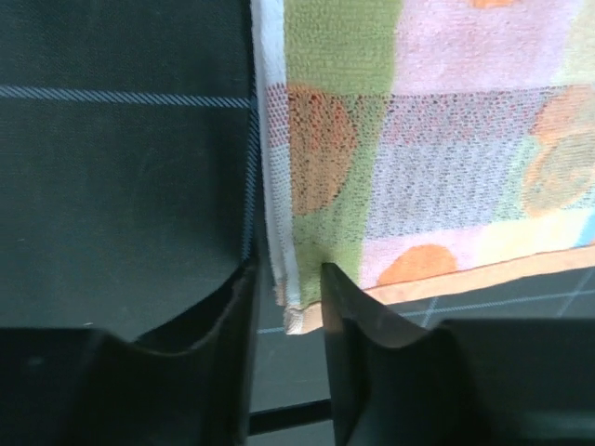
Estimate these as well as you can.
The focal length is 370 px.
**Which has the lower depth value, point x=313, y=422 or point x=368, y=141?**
point x=368, y=141

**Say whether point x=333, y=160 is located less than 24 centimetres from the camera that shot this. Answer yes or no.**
yes

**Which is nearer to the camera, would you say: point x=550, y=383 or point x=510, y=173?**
point x=550, y=383

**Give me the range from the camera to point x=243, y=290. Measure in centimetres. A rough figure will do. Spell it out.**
eleven centimetres

